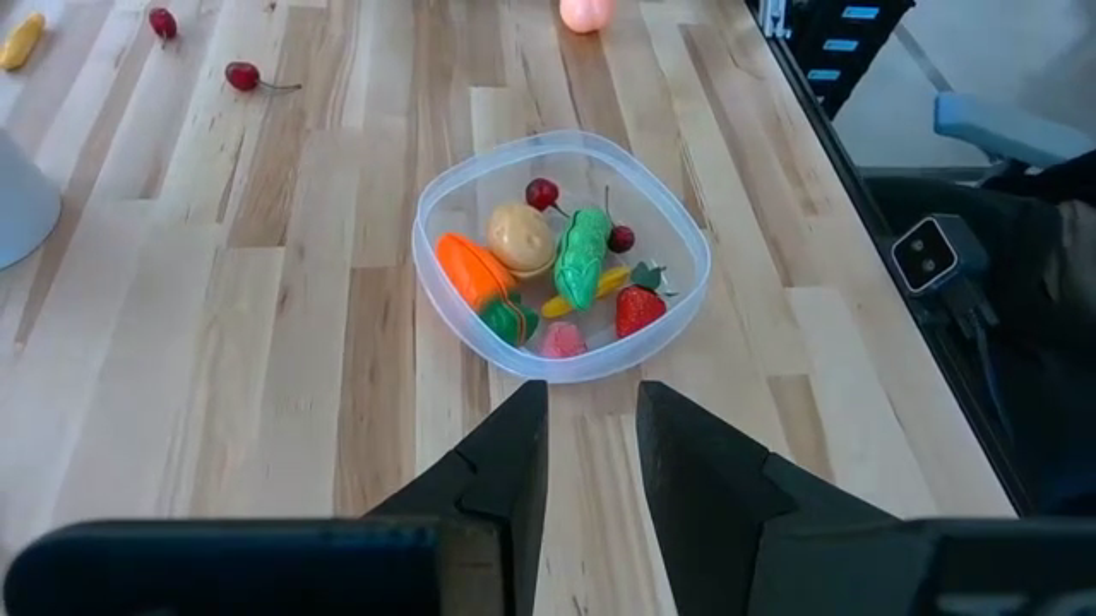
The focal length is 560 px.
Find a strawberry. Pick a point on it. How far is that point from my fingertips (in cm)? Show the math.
Where the fingertips would meet: pixel (604, 411), depth: about 11.0 cm
Strawberry: pixel (641, 307), depth: about 35.1 cm
Ahead = object depth - fingertip depth = 35.1 - 11.0 = 24.1 cm
Right of the fingertips: about 4.6 cm
Down from the fingertips: about -2.3 cm
Straight-line distance = sqrt(ahead^2 + right^2 + down^2) = sqrt(24.1^2 + 4.6^2 + (-2.3)^2) = 24.6 cm
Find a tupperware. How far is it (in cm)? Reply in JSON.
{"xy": [572, 156], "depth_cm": 46.3}
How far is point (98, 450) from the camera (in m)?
0.294
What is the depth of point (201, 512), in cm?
28.5
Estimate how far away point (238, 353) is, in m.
0.334
